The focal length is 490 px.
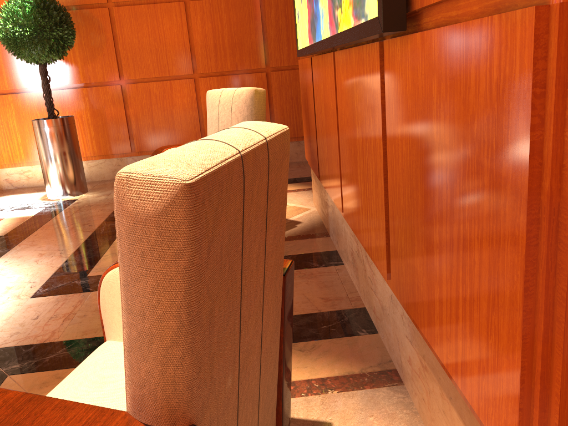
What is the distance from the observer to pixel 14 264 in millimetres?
3140

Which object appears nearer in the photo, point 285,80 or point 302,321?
point 302,321

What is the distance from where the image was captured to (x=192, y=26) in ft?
17.4

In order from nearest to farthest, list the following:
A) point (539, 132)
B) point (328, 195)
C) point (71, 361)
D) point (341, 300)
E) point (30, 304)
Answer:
point (539, 132)
point (71, 361)
point (341, 300)
point (30, 304)
point (328, 195)

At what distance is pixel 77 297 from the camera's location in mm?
2581

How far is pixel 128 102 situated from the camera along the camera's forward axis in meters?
5.43

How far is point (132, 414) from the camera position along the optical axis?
0.75 metres

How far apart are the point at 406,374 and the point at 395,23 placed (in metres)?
1.11

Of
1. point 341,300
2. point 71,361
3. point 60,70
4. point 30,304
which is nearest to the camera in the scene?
point 71,361

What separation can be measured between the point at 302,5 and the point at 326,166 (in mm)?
868

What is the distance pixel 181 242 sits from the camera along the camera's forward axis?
65 cm

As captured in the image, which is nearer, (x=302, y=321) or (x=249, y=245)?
(x=249, y=245)

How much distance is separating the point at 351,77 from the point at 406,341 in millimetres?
959

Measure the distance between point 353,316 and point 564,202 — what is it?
155 centimetres

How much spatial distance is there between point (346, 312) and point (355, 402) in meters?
0.61

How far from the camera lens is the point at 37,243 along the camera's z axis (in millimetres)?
3529

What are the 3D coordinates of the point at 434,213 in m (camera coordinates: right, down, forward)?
(0.34, 0.05, 1.11)

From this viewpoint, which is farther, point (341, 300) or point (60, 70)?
point (60, 70)

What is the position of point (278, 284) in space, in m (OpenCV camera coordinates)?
(-0.01, 0.22, 1.16)

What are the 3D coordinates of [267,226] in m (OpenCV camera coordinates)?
(-0.03, 0.07, 1.00)

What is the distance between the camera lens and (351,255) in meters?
2.43

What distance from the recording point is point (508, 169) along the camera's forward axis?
30.0 inches

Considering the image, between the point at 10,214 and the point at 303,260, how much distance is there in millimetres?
3046
